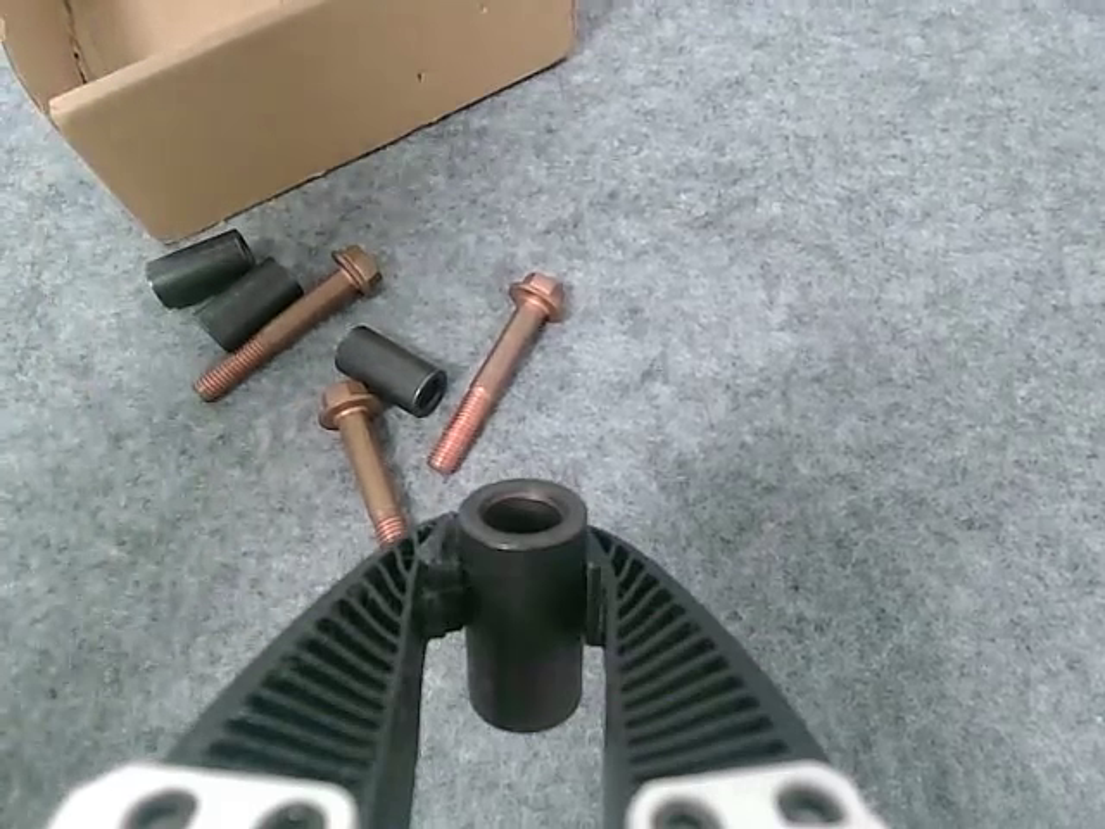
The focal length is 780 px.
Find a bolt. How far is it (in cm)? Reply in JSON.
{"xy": [354, 277], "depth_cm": 27.5}
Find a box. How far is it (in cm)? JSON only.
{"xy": [201, 104], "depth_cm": 26.4}
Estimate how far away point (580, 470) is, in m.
0.253
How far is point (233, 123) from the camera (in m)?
0.275
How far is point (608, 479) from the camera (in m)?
0.252
